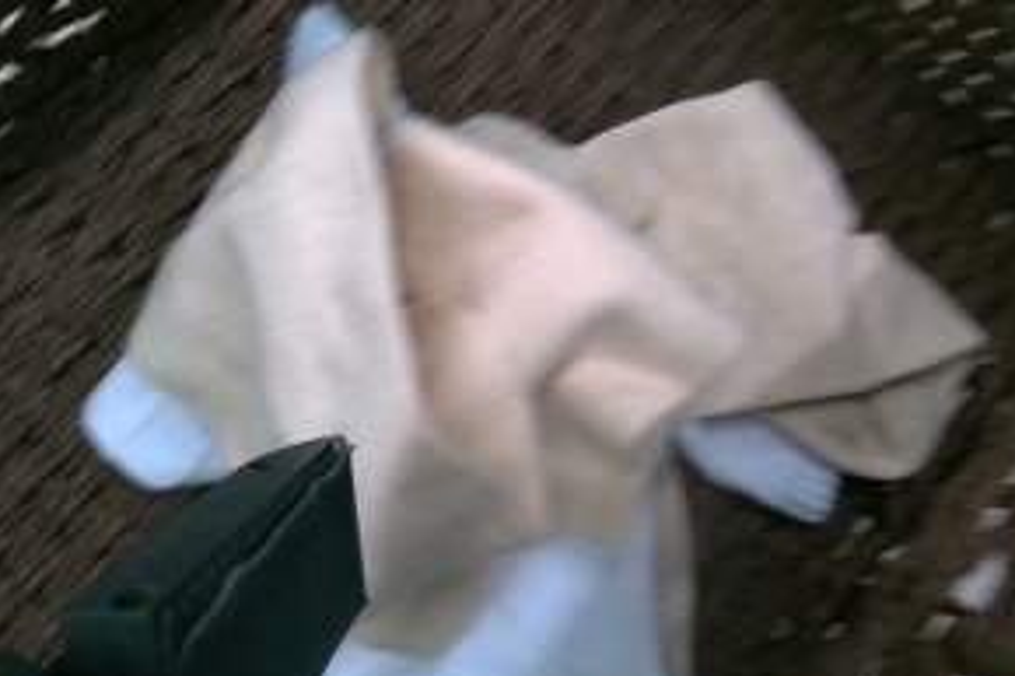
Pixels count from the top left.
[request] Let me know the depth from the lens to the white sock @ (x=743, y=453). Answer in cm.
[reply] Along the camera's viewing axis, the white sock @ (x=743, y=453) is 20.1 centimetres out.
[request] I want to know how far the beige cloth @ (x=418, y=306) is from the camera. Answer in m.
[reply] The beige cloth @ (x=418, y=306) has a depth from the camera of 0.146 metres.
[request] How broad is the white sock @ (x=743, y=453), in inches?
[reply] Side to side, the width of the white sock @ (x=743, y=453) is about 0.7 inches.
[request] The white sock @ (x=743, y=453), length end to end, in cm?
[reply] The estimate for the length of the white sock @ (x=743, y=453) is 4.5 centimetres.
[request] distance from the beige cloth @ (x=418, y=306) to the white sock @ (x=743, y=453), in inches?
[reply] The distance separating the beige cloth @ (x=418, y=306) and the white sock @ (x=743, y=453) is roughly 3.7 inches.
